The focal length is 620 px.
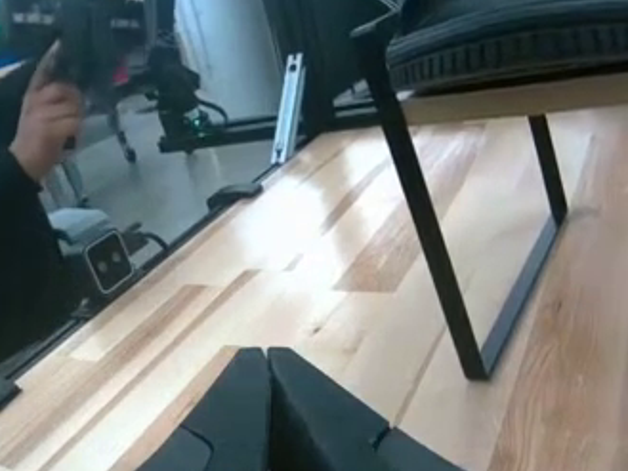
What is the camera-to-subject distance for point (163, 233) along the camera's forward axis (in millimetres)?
620

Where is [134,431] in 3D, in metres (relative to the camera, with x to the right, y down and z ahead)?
(-0.100, 0.110, 0.333)

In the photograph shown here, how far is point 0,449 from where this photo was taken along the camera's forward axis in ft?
1.103

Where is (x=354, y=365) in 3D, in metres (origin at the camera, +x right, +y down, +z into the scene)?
(0.021, 0.073, 0.355)

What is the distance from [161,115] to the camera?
3.163ft

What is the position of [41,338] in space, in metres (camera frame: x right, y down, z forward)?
(-0.237, 0.089, 0.506)

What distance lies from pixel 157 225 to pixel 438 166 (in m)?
0.289

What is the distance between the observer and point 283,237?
54.8 cm

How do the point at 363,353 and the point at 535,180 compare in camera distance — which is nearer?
the point at 363,353

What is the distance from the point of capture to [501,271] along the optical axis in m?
0.421

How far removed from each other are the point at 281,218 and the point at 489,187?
0.182 metres

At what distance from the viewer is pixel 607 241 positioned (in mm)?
431

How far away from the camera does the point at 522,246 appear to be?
0.446 m

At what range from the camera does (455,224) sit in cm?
50.5

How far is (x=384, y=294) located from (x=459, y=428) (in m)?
0.139

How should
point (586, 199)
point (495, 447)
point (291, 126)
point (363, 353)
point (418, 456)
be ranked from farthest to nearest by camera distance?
1. point (291, 126)
2. point (586, 199)
3. point (363, 353)
4. point (495, 447)
5. point (418, 456)

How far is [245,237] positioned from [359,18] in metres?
0.384

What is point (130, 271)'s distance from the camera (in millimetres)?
517

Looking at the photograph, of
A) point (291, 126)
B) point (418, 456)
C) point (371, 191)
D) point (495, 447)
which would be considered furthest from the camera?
point (291, 126)

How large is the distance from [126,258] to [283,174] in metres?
0.265

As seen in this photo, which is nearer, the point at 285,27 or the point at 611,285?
the point at 611,285

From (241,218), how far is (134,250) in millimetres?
126

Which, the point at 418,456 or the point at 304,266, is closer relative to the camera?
the point at 418,456
